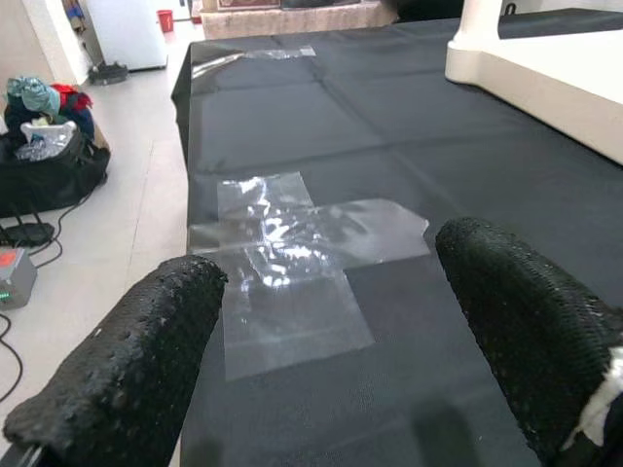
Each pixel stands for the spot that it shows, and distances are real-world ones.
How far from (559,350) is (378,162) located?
23.6cm

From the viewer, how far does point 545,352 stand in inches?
2.60

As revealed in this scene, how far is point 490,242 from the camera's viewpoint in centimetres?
8.5

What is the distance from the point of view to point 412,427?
13.0cm

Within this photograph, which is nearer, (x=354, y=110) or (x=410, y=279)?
(x=410, y=279)

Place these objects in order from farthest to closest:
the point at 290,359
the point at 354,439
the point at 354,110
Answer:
the point at 354,110
the point at 290,359
the point at 354,439

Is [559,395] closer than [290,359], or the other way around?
[559,395]

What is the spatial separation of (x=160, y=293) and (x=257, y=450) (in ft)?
0.251

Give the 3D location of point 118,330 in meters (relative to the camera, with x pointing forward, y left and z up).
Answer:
(0.066, 0.033, -0.015)

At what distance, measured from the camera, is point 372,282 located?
0.187 m

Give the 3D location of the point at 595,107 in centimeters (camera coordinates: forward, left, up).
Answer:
(29.9, -20.6, 9.7)

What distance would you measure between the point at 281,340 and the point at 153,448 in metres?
0.096

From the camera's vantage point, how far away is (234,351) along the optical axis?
0.159 m

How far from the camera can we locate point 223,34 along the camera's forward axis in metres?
1.149

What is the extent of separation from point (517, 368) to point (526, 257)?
21 millimetres

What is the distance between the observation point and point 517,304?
72 mm

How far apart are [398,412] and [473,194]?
158 mm

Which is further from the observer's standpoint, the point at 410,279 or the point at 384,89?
the point at 384,89

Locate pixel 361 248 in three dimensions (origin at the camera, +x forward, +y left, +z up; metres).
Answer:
(0.208, -0.022, -0.006)

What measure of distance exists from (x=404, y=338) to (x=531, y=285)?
0.096m

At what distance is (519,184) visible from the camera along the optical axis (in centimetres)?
25.6

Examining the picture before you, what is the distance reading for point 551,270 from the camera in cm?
7.1

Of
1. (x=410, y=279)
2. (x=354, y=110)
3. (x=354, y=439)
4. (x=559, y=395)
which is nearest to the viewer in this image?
(x=559, y=395)
